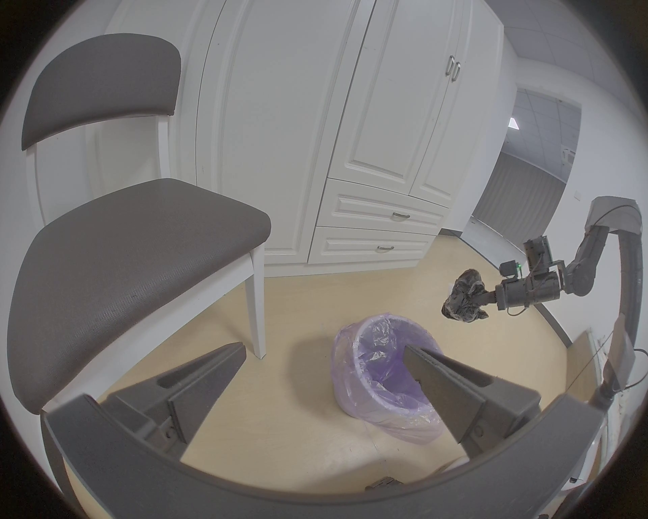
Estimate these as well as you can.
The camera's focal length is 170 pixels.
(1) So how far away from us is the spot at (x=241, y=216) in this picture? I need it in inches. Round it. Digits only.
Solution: 9
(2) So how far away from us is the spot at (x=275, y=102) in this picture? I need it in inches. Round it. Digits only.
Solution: 14
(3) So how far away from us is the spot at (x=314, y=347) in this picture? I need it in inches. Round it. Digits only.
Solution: 21
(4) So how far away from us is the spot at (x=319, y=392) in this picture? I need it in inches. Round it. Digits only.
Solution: 17
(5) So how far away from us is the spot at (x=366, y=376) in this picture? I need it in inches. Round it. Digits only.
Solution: 11
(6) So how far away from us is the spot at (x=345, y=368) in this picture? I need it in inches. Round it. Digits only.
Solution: 12
